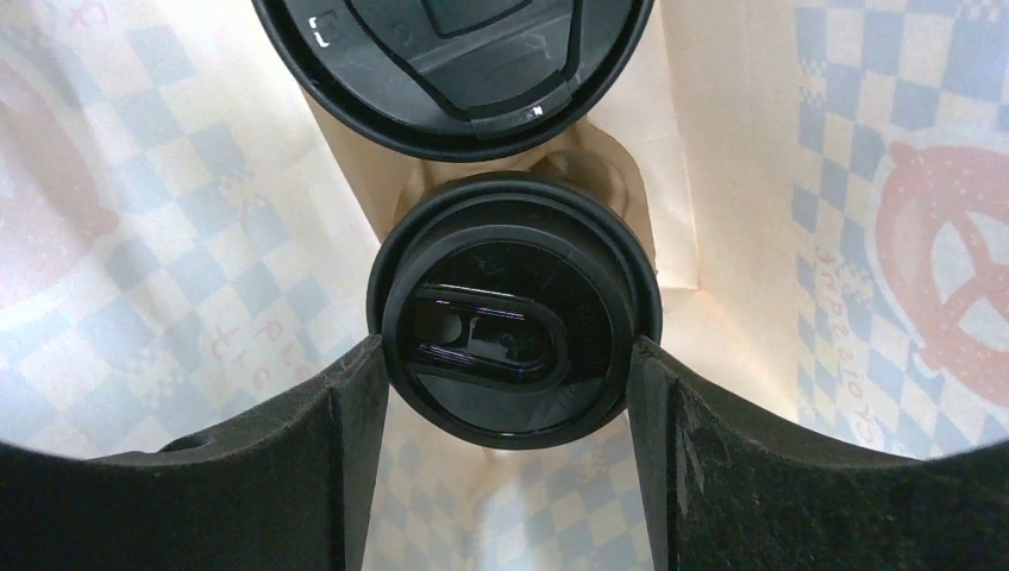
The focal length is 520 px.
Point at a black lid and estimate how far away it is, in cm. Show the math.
Pixel: (513, 290)
Endpoints: (450, 432), (571, 189)
Apparent size = sqrt((571 - 450)^2 + (432 - 189)^2) = 271 px
Physical size: about 7.8 cm
Depth = focal length * physical size / apparent size = 520 * 7.8 / 271 = 15.0 cm
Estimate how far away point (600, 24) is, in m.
0.114
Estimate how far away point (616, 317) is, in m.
0.137
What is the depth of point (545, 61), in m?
0.116
